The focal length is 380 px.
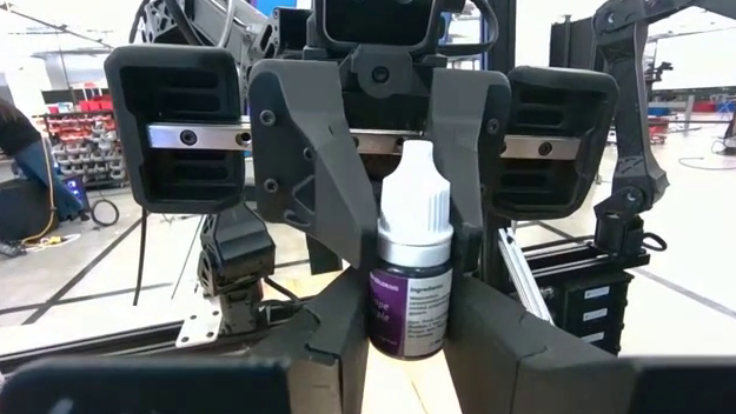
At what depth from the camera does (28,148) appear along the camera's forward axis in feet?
10.799

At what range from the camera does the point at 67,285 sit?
2591 millimetres

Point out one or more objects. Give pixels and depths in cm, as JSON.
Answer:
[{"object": "dropper bottle", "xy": [409, 278], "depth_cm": 8.0}]

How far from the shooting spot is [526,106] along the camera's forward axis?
157 mm

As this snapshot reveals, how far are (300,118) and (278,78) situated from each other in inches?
0.67

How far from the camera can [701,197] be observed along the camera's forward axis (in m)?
3.482

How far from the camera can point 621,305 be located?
24.41 inches

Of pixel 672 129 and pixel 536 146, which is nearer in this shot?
pixel 536 146

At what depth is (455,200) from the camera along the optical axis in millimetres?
89

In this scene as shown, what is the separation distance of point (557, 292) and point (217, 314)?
0.514 m

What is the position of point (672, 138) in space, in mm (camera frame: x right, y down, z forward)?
(4145, -936, 5135)

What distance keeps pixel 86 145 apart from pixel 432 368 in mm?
5301

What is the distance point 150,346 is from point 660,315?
2.263 metres

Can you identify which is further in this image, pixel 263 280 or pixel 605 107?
pixel 263 280

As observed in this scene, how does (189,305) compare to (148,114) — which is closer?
(148,114)

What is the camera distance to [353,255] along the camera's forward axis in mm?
84

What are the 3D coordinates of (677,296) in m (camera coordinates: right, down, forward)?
(1.657, 0.482, 2.014)

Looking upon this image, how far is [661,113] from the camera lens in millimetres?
4784
